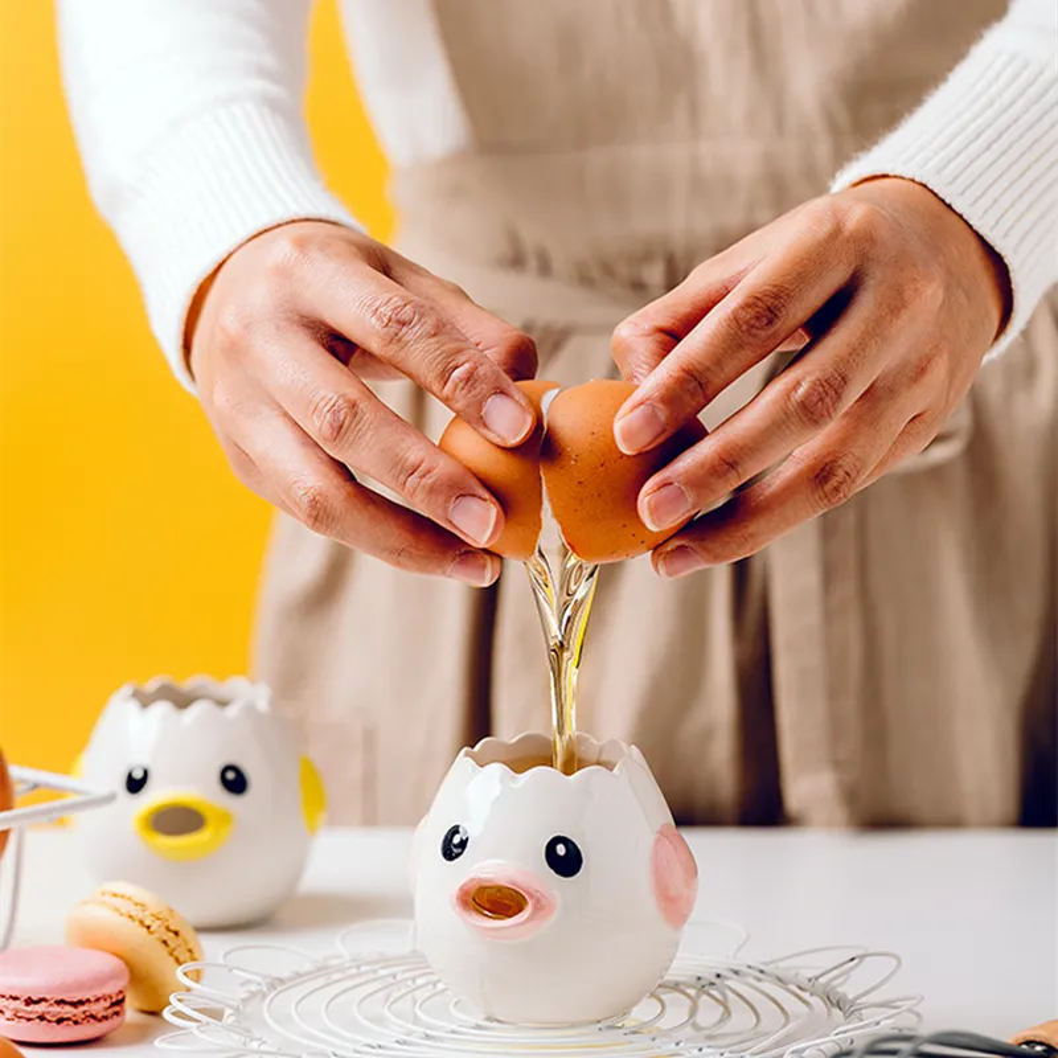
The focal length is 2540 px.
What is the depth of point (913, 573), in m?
1.038
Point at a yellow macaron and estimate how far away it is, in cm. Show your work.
Position in the image: (136, 939)
Endpoints: (90, 895), (181, 985)
Size in the image = √((181 - 90)² + (985 - 895)²) = 128 px
Actual size ≈ 3.8 cm
Distance = focal length × actual size / size in the image = 2540 × 3.8 / 128 = 75.4 cm
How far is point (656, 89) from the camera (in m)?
1.032
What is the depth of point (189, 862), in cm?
82.5
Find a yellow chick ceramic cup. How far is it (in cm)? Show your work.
Position in the image: (200, 799)
Endpoints: (126, 685), (274, 910)
Size in the image = √((274 - 126)² + (910 - 685)²) = 269 px
Actual size ≈ 8.9 cm
Distance = focal length × actual size / size in the image = 2540 × 8.9 / 269 = 84.0 cm
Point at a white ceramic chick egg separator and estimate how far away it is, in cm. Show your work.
Position in the image: (550, 882)
Endpoints: (521, 737), (579, 1022)
Size in the image = √((579 - 521)² + (1022 - 737)²) = 291 px
Actual size ≈ 8.0 cm
Distance = focal length × actual size / size in the image = 2540 × 8.0 / 291 = 69.8 cm
